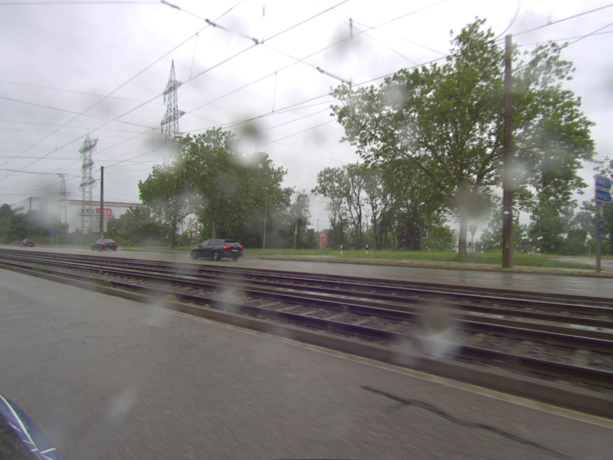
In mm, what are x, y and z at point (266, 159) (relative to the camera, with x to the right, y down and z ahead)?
(-4663, -7970, 44528)

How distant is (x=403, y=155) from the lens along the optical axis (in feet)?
78.7

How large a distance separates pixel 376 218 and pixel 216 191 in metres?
32.4

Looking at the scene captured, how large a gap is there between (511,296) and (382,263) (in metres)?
15.1

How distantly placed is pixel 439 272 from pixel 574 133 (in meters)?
9.30

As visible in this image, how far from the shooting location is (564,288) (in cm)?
1166

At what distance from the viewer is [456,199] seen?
2614 centimetres

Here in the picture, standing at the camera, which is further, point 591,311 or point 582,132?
point 582,132

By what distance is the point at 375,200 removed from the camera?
66368 millimetres

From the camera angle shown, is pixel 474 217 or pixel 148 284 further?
pixel 474 217

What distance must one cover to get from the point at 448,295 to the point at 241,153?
4074 cm

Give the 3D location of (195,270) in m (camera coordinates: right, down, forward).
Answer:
(-5.43, 1.91, 18.84)

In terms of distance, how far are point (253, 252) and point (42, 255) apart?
84.2 ft

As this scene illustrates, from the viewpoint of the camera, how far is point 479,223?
29.8 m

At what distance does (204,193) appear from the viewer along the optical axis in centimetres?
4290

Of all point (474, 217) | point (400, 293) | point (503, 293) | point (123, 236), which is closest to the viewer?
point (503, 293)

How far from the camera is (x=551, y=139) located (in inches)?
797

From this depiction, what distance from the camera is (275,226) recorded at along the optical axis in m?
65.1

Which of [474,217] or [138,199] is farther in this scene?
[138,199]

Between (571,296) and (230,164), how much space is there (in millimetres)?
35806

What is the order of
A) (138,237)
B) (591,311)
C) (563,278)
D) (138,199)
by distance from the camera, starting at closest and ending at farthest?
(591,311)
(563,278)
(138,199)
(138,237)

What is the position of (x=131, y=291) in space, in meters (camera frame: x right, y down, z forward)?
(-5.11, 1.73, 11.35)

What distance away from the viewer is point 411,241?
6088 cm
